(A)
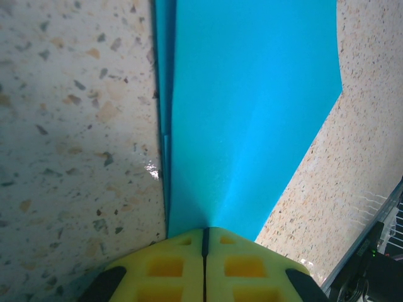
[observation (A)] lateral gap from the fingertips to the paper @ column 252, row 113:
right 1.8 centimeters
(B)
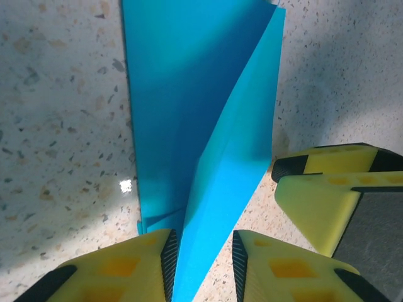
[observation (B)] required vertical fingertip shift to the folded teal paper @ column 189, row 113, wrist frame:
up 3.6 centimeters
